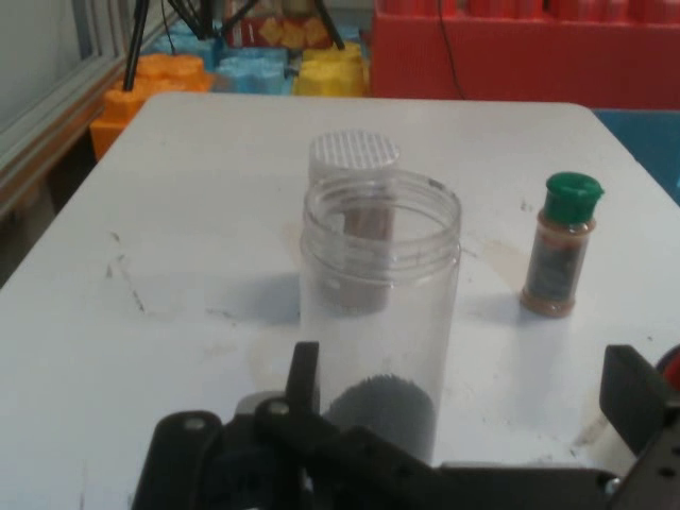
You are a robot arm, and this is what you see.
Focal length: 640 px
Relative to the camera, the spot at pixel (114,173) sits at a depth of 0.627 m.
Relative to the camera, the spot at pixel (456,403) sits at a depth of 0.396 m.
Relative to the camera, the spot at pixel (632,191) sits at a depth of 0.645 m.
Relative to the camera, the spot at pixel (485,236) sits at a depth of 0.564 m.
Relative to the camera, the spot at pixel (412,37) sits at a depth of 1.020 m.
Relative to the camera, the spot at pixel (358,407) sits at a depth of 0.256 m.
